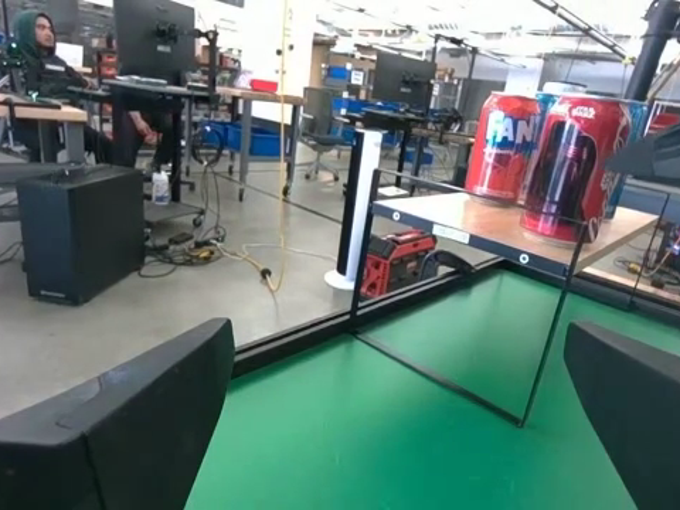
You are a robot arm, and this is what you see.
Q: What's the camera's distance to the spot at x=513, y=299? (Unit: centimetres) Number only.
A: 61.1
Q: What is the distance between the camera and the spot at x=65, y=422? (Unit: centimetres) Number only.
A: 6.1
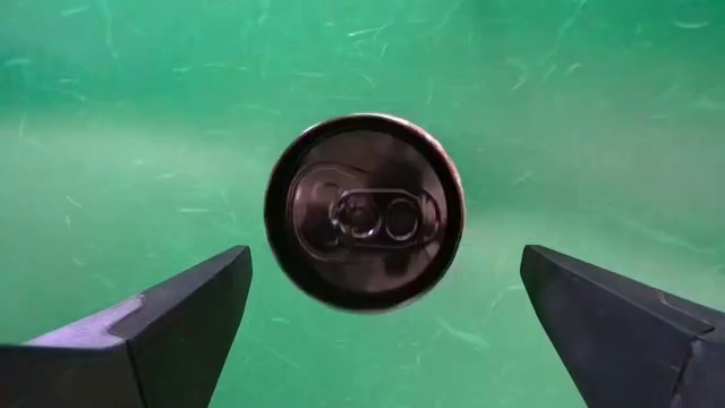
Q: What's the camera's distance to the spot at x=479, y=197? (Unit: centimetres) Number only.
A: 24.5
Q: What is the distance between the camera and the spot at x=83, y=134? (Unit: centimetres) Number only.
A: 28.7
